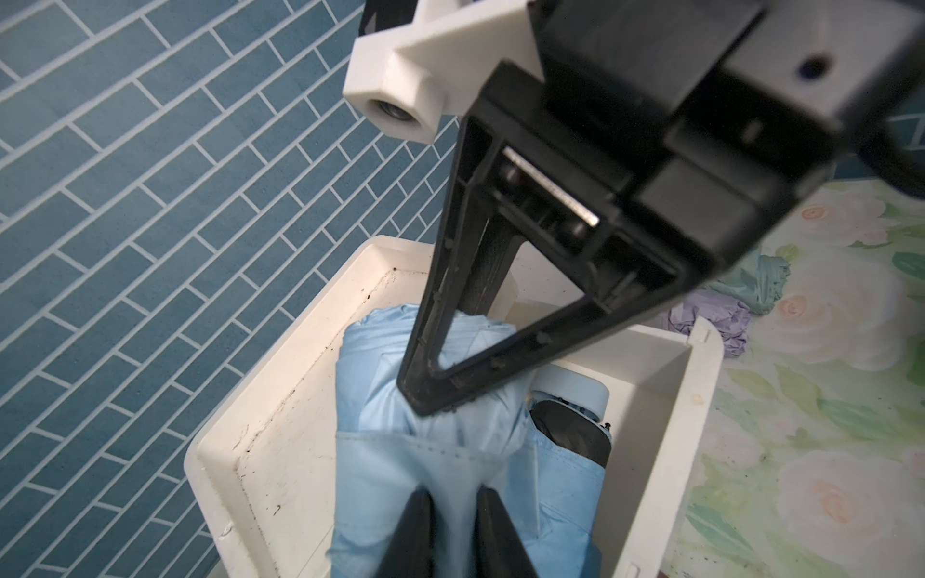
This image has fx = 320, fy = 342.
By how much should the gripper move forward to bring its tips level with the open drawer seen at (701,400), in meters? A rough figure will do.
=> 0.06
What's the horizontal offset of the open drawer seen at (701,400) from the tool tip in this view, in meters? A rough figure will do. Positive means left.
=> -0.13
